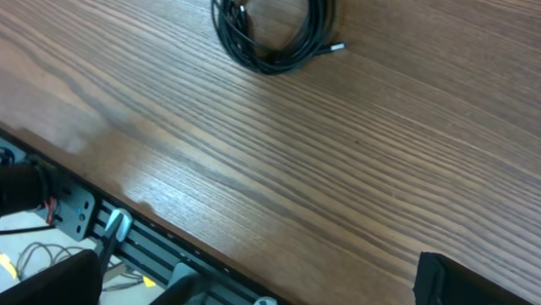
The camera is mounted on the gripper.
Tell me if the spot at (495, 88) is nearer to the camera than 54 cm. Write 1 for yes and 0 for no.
1

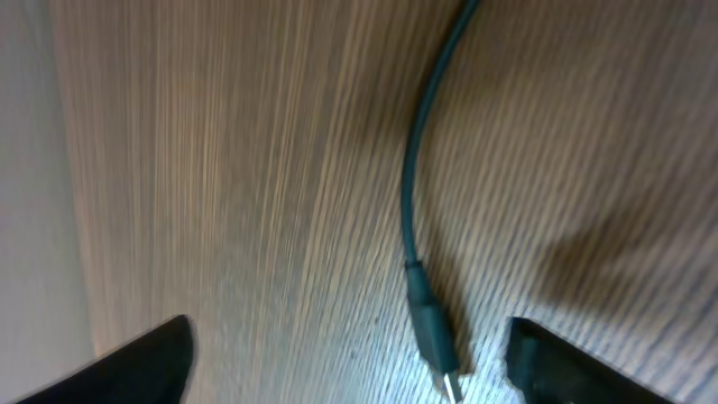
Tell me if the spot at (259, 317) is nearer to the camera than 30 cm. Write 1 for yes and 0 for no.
1

